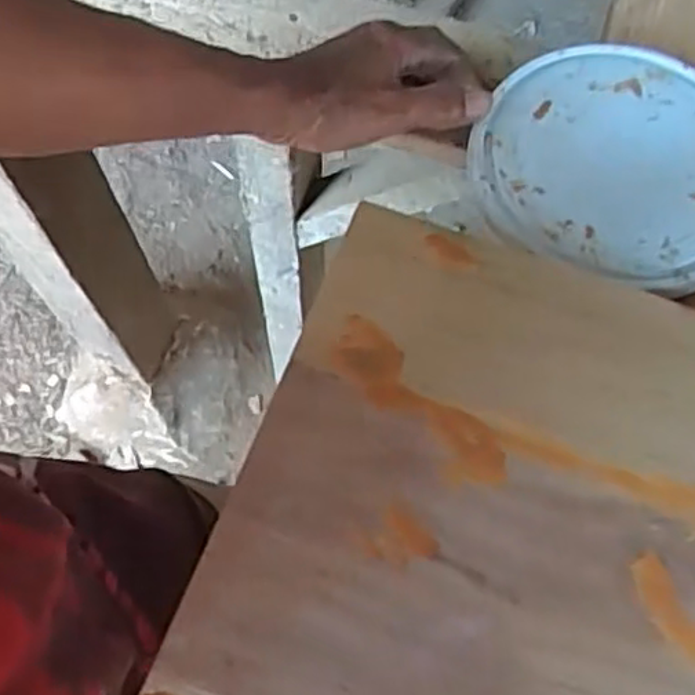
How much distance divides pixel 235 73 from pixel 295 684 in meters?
0.31

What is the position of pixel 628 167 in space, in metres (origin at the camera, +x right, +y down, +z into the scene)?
(0.167, -0.107, 0.494)

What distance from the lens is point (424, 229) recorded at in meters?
0.46

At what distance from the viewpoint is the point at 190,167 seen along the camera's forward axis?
151.1 cm

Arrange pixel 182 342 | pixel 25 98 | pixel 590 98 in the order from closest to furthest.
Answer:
pixel 25 98, pixel 590 98, pixel 182 342

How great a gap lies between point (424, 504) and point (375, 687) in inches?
3.34

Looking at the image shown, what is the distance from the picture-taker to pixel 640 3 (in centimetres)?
56.1

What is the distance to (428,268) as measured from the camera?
1.482 feet

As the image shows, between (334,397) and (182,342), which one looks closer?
(334,397)

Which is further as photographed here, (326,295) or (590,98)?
(590,98)

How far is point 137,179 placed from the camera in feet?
4.94

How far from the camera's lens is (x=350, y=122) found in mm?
470

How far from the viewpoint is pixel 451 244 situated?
45.9 cm

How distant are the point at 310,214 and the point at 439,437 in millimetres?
365

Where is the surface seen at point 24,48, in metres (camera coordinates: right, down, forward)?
(-0.143, -0.132, 0.364)

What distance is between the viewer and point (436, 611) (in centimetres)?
38.7

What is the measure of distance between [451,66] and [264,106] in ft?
0.42

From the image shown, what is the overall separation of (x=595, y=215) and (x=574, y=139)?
0.180ft

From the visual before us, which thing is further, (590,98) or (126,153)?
(126,153)

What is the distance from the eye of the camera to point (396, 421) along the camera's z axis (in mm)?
422

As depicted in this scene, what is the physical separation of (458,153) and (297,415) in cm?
23.1

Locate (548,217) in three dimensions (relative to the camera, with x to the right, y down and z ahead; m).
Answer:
(0.116, -0.076, 0.481)

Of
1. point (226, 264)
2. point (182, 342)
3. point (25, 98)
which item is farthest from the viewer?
point (226, 264)
